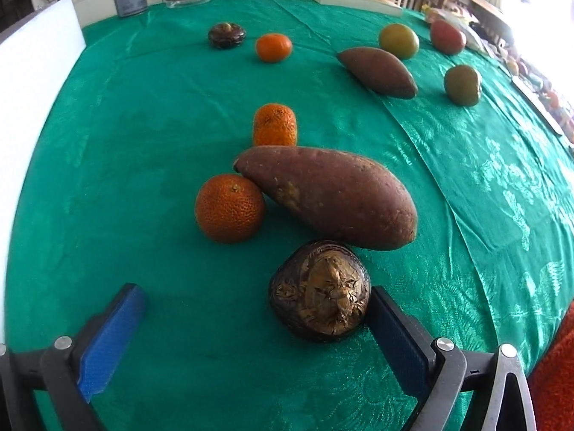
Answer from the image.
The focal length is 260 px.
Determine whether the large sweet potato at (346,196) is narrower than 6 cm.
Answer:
Yes
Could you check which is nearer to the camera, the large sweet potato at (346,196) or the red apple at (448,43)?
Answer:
large sweet potato
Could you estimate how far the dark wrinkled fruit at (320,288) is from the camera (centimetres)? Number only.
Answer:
9.4
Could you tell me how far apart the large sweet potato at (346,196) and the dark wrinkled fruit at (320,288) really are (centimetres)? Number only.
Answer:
3.9
